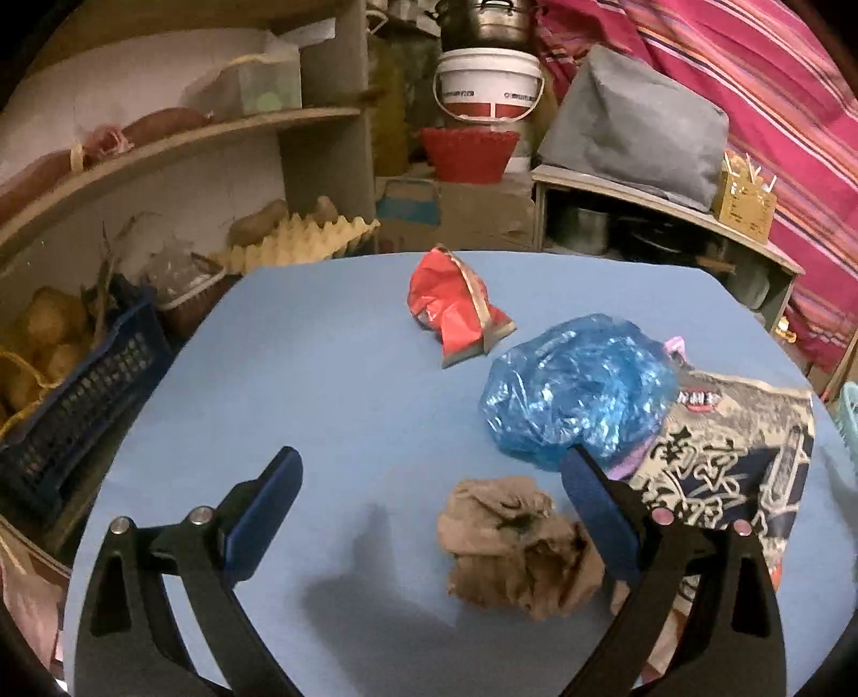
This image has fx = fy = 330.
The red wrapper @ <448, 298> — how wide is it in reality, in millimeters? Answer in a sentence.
The breadth of the red wrapper @ <448, 298> is about 59 mm.

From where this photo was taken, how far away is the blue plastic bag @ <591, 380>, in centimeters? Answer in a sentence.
The blue plastic bag @ <591, 380> appears at a camera distance of 16 cm.

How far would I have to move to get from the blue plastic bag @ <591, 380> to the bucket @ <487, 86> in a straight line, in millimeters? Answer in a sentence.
The straight-line distance between the blue plastic bag @ <591, 380> and the bucket @ <487, 86> is 856 mm.

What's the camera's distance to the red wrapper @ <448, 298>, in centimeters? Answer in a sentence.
The distance between the lens and the red wrapper @ <448, 298> is 25 cm.

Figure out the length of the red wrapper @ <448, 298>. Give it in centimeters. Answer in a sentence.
The physical length of the red wrapper @ <448, 298> comes to roughly 9 cm.

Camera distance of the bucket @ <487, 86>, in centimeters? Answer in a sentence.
The range from the camera to the bucket @ <487, 86> is 64 cm.

